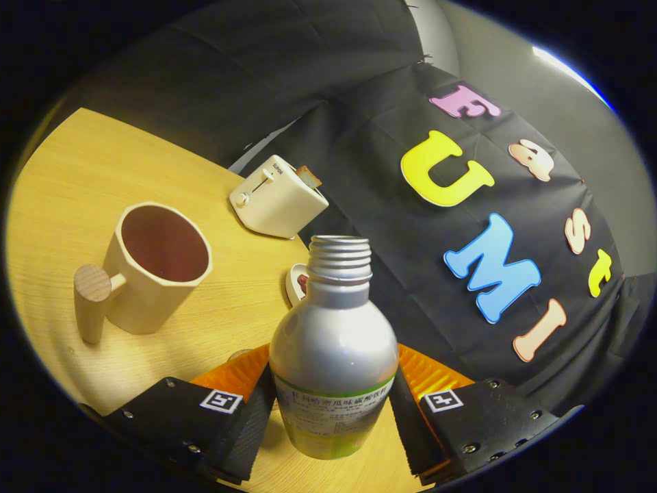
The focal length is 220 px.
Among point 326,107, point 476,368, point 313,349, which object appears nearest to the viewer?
point 313,349

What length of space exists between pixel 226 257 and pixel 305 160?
0.60 meters

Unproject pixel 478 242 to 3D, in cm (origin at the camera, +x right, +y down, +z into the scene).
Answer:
(46.0, -1.8, 58.0)

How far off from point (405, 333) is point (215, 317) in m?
0.57

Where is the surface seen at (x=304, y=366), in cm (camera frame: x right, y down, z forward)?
(-1.1, 5.7, 8.0)

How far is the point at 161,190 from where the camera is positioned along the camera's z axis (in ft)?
1.05

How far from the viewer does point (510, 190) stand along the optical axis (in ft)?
1.85

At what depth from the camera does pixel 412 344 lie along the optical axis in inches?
23.37

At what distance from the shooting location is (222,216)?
436 mm

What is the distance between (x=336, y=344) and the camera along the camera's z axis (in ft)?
0.27

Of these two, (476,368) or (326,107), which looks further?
(326,107)

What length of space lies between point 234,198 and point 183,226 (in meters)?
0.36

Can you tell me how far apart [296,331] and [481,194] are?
75.9cm

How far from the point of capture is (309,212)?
52.5 cm

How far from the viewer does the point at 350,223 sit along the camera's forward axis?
0.71m

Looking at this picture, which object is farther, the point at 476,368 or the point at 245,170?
the point at 245,170

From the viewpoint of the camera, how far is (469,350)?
21.04 inches
